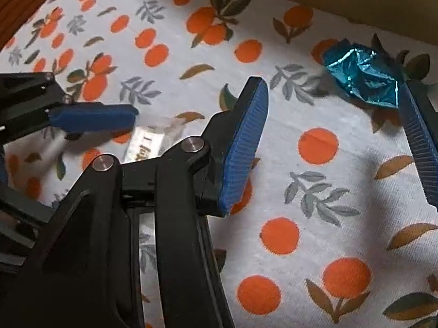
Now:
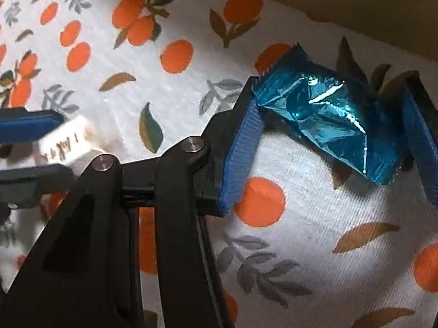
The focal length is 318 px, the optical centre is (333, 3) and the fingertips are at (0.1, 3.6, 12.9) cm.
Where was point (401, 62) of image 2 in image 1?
[417, 49]
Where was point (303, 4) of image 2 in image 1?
[344, 12]
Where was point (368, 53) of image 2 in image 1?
[392, 43]
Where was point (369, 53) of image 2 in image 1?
[394, 43]
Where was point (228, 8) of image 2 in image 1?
[287, 17]
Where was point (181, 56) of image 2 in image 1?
[252, 50]
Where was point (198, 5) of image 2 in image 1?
[262, 15]
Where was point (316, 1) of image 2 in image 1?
[353, 10]
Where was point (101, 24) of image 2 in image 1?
[176, 30]
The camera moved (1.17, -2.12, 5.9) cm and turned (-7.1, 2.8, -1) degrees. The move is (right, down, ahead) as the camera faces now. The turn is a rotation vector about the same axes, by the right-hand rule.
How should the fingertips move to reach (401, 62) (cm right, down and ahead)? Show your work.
Match in image 1: (417, 49)
Lens distortion: small
With the camera's turn undone = (417, 49) rotated by (7.1, -2.8, 1) degrees = (399, 10)
Parallax in y = 10 − 62 = -52 px
Pixels from centre = 10 − 3 = 7 px
Depth = (focal length × move down − pixels from centre × move ahead) / parallax = (318 × (-2.12) − 7 × 5.9) / (-52) = (-674.16 − 41.3) / (-52) = -715.46 / (-52) = 13.8 cm
Right of the camera = (x − centre x) × depth / focal length = (401 − 333) × 13.8 / 318 = 3.0 cm
Down from the camera = (y − centre y) × depth / focal length = (62 − 3) × 13.8 / 318 = 2.6 cm
Offset = (right, down, depth) − fingertips = (3.0, 2.6, 13.8) − (0.1, 3.6, 12.9) = (2.9, -1.0, 0.9) cm
Is that point where the fingertips would close? maybe
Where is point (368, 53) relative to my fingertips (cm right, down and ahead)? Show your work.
Match in image 1: (392, 43)
Lens distortion: small
With the camera's turn undone = (392, 43) rotated by (7.1, -2.8, 1) degrees = (375, 4)
Parallax in y = 4 − 53 = -49 px
Pixels from centre = 4 − 3 = 1 px
Depth = (focal length × move down − pixels from centre × move ahead) / parallax = (318 × (-2.12) − 1 × 5.9) / (-49) = (-674.16 − 5.9) / (-49) = -680.06 / (-49) = 13.9 cm
Right of the camera = (x − centre x) × depth / focal length = (368 − 333) × 13.9 / 318 = 1.5 cm
Down from the camera = (y − centre y) × depth / focal length = (53 − 3) × 13.9 / 318 = 2.2 cm
Offset = (right, down, depth) − fingertips = (1.5, 2.2, 13.9) − (0.1, 3.6, 12.9) = (1.4, -1.4, 1.0) cm
Is that point where the fingertips would close? maybe
